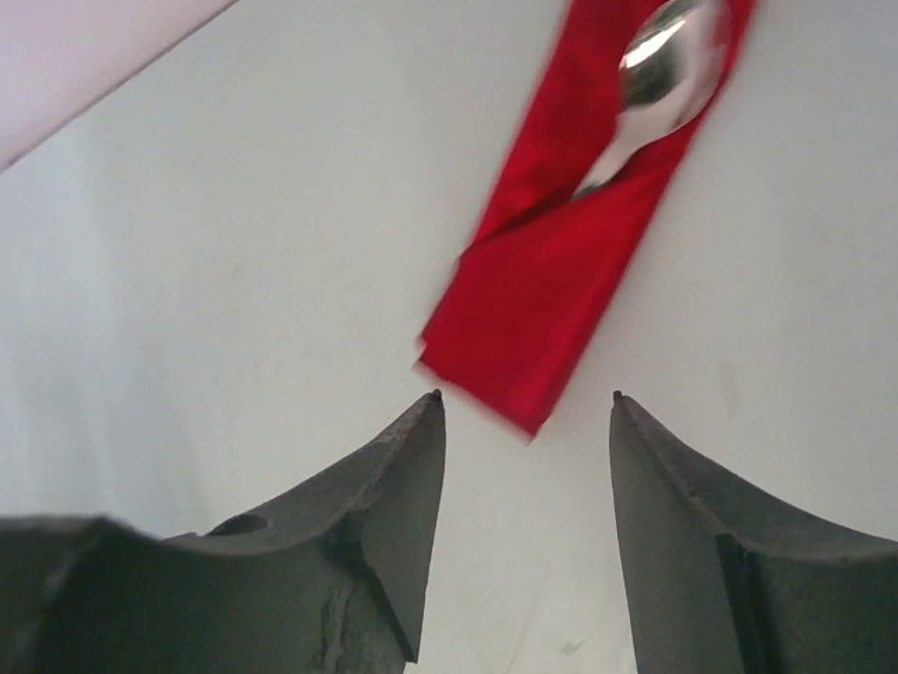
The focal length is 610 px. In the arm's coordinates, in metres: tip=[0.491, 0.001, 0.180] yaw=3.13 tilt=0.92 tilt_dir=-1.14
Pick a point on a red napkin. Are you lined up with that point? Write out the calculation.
Red napkin: at (542, 266)
Spot straight below the gripper: (694, 345)
Gap right in the image: about -0.068 m
Gap up in the image: about 0.038 m
Image right, in the arm's axes = (cos(yaw), sin(yaw)) = (cos(3.13), sin(3.13)) = (-1.000, 0.012)
Image up, in the arm's axes = (-sin(yaw), cos(yaw)) = (-0.012, -1.000)
Move = gap right * image right + gap up * image up = -0.068 * (-1.000, 0.012) + 0.038 * (-0.012, -1.000) = (0.068, -0.039) m
New position = tip + move = (0.491, 0.001) + (0.068, -0.039) = (0.559, -0.038) m
Length of the move = sqrt(0.068^2 + (-0.039)^2) = 0.078 m
Lined up (within 0.02 m)? 0.078 >= 0.02, so no
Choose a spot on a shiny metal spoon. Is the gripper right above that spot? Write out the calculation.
Shiny metal spoon: at (669, 66)
Spot straight below the gripper: (694, 345)
Gap right in the image: about -0.007 m
Gap up in the image: about 0.126 m
Image right, in the arm's axes = (cos(yaw), sin(yaw)) = (cos(3.13), sin(3.13)) = (-1.000, 0.012)
Image up, in the arm's axes = (-sin(yaw), cos(yaw)) = (-0.012, -1.000)
Move = gap right * image right + gap up * image up = -0.007 * (-1.000, 0.012) + 0.126 * (-0.012, -1.000) = (0.005, -0.126) m
New position = tip + move = (0.491, 0.001) + (0.005, -0.126) = (0.496, -0.125) m
Length of the move = sqrt(0.005^2 + (-0.126)^2) = 0.126 m
Lined up (within 0.02 m)? 0.126 >= 0.02, so no
